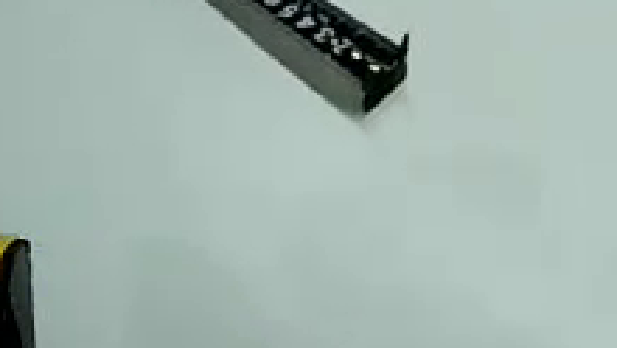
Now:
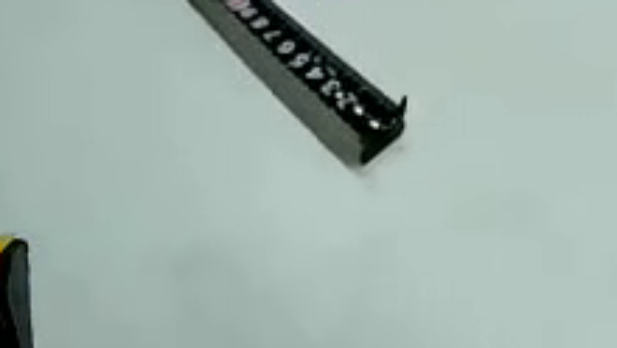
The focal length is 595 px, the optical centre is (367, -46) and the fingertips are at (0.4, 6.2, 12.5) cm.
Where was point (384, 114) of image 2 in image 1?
[385, 56]
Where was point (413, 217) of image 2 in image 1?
[415, 172]
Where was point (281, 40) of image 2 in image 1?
out of view
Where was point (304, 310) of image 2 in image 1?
[311, 277]
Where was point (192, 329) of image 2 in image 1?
[189, 310]
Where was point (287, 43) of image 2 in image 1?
out of view
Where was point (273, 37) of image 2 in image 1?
out of view
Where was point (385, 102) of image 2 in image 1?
[385, 44]
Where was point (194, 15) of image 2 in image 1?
out of view
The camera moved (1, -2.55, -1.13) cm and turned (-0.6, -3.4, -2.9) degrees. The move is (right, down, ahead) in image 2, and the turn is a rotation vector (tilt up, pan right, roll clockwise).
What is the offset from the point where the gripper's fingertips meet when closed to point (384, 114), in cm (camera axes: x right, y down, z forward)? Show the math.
In image 1: (385, 56)
Lens distortion: small
With the camera's turn undone = (385, 56) rotated by (0.6, 3.4, 2.9) degrees = (415, 52)
Shift in y = 52 - 114 = -62 px
Pixels from centre = 52 - (-46) = 98 px
Depth = (focal length · move down - pixels from centre · move ahead) / shift = (595 · (-2.55) - 98 · (-1.13)) / (-62) = (-1517.25 - (-110.74)) / (-62) = -1406.51 / (-62) = 22.7 cm
Right of the camera = (x - centre x) · depth / focal length = (384 - 367) · 22.7 / 595 = 0.6 cm
Down from the camera = (y - centre y) · depth / focal length = (114 - (-46)) · 22.7 / 595 = 6.1 cm
Offset = (right, down, depth) - fingertips = (0.6, 6.1, 22.7) - (0.4, 6.2, 12.5) = (0.2, -0.1, 10.2) cm
Between the fingers? no
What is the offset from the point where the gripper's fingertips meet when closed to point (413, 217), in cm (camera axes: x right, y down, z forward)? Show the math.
In image 1: (415, 172)
Lens distortion: too large to triangulate
Depth by eye ≈ 20.5 cm
Right of the camera ≈ 1.7 cm
Down from the camera ≈ 9.7 cm
Offset = (right, down, depth) - fingertips = (1.7, 9.7, 20.5) - (0.4, 6.2, 12.5) = (1.3, 3.5, 8.0) cm
Between the fingers? no
